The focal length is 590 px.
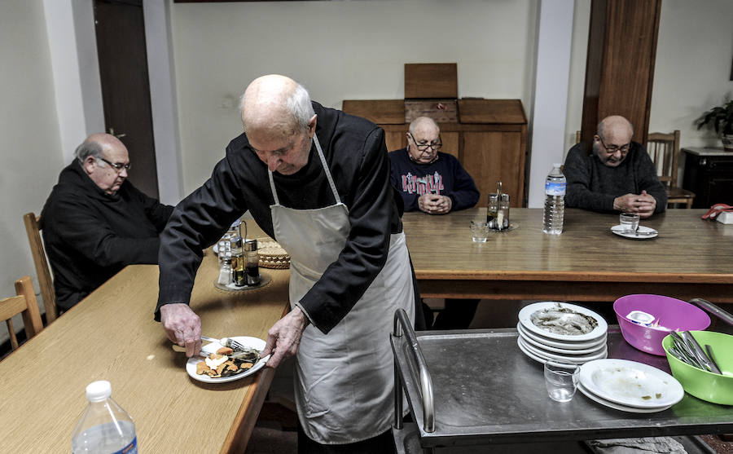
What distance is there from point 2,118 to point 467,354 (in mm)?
3175

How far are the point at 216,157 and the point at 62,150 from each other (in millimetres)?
2084

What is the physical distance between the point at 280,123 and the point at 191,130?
15.9 ft

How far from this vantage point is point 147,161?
566cm

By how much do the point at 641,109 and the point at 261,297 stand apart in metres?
3.05

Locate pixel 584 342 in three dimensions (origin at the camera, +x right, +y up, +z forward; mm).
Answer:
(534, -283, 1441)

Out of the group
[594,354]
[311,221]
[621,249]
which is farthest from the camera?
[621,249]

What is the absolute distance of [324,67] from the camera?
577 cm

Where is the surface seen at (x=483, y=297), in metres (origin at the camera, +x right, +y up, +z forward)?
(0.49, -0.30, 2.46)

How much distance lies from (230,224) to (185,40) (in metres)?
4.50

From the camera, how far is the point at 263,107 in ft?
4.86

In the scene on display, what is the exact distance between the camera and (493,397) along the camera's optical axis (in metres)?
1.34

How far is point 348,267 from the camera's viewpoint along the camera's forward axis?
5.45 ft

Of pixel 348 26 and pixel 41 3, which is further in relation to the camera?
pixel 348 26

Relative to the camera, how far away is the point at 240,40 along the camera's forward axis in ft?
18.9

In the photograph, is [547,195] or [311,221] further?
[547,195]

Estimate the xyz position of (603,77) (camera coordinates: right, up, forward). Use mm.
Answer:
(1570, 985, 3891)

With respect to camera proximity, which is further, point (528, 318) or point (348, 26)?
point (348, 26)

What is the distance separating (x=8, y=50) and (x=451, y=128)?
345 centimetres

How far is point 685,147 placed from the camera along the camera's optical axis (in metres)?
5.76

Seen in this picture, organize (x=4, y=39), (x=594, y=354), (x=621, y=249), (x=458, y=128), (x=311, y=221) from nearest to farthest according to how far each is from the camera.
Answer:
(x=594, y=354), (x=311, y=221), (x=621, y=249), (x=4, y=39), (x=458, y=128)

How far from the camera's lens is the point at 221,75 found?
585 cm

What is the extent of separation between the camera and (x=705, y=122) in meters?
5.66
